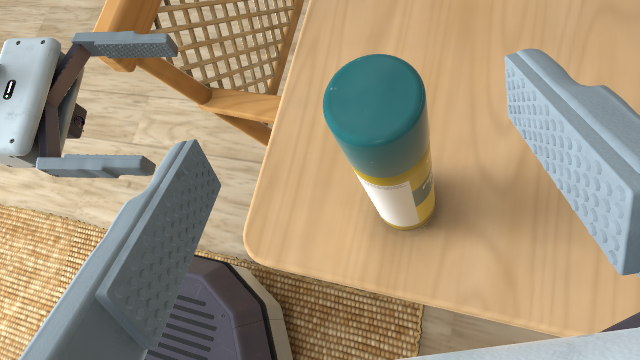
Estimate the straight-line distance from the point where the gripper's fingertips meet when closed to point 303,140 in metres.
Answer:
0.327

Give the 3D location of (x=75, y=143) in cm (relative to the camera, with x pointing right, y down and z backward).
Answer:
(-92.3, -13.8, -158.4)

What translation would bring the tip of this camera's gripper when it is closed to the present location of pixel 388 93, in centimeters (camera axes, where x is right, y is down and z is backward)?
(2.6, -2.7, -7.2)

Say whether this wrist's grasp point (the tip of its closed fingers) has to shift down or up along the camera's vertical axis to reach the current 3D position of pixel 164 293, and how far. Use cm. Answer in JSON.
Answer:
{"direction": "down", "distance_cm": 4.8}

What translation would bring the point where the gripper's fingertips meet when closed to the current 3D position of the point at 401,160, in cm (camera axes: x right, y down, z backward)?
(3.7, 0.7, -9.3)

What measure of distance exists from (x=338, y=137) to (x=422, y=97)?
4.7 cm

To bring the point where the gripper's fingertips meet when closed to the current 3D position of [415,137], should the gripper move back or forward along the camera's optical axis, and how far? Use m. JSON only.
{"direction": "forward", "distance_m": 0.079}

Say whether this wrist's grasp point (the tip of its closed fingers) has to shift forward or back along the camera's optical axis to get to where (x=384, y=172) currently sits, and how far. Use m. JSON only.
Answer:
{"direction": "forward", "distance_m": 0.104}

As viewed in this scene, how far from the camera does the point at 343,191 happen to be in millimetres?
438

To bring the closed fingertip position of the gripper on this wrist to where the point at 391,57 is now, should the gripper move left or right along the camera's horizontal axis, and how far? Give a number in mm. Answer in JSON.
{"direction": "right", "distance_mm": 29}

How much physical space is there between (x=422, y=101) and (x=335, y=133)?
4.7 cm

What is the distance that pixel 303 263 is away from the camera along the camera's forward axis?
425 millimetres

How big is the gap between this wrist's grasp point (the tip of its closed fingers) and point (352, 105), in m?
0.079

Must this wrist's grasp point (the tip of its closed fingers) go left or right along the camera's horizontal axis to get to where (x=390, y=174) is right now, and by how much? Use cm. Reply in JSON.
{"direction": "right", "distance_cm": 3.3}

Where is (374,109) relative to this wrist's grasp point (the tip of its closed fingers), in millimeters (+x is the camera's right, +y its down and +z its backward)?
(19, -18, -72)

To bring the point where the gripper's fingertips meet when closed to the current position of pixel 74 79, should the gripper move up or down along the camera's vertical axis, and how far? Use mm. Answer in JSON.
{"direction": "up", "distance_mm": 75}

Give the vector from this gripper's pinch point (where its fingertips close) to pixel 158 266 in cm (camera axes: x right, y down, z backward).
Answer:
(-5.3, 4.1, 3.2)

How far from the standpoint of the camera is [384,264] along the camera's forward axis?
40.3 cm

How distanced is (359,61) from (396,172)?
0.069 meters

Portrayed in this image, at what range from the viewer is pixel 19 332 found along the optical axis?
4.522 feet
